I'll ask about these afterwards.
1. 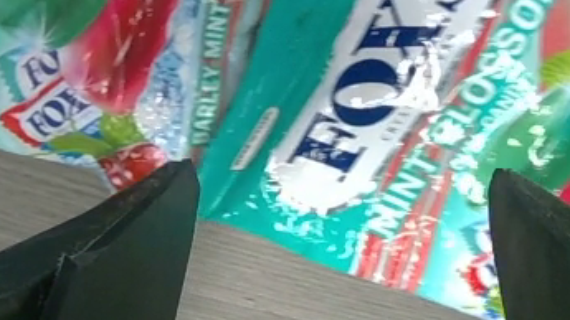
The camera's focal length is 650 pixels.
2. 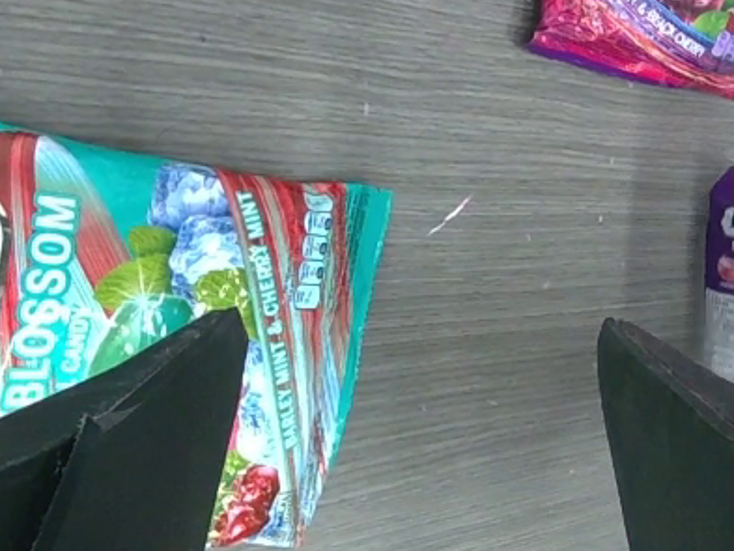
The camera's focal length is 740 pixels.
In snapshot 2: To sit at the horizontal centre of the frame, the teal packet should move right.
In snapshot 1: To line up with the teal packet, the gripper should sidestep right.
